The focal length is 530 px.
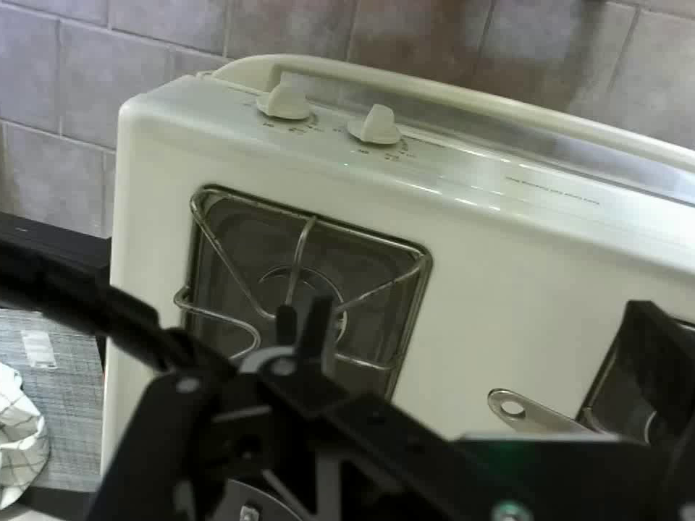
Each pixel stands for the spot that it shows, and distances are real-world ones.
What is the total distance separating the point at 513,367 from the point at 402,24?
600mm

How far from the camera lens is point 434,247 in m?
0.444

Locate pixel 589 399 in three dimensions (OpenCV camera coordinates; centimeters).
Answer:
(21.8, 12.5, 46.8)

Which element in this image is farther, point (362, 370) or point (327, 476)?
point (362, 370)

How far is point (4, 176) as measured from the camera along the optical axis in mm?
1140

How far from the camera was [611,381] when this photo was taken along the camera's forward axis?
1.498ft

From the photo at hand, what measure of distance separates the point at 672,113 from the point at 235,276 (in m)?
0.714

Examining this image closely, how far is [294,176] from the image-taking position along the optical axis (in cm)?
44.7

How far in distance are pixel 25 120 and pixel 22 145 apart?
0.054m

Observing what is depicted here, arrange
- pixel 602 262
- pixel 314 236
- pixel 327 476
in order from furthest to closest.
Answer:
pixel 314 236 > pixel 602 262 > pixel 327 476

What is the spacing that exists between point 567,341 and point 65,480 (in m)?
0.840

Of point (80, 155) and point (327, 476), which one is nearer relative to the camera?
point (327, 476)

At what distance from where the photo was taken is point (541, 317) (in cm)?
44.8

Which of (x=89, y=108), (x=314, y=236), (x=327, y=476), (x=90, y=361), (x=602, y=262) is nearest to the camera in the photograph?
(x=327, y=476)

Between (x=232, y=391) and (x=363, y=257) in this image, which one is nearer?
(x=232, y=391)

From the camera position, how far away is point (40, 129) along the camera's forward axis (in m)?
1.081

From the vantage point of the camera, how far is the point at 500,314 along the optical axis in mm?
455

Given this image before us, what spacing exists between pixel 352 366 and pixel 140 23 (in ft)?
2.533

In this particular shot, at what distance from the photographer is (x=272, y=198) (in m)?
0.458

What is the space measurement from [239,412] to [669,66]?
2.918 feet

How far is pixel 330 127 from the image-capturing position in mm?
506

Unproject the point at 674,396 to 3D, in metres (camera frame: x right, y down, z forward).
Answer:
(0.081, 0.034, 0.127)

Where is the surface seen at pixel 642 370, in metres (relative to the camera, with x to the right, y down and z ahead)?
(0.082, 0.031, 0.143)
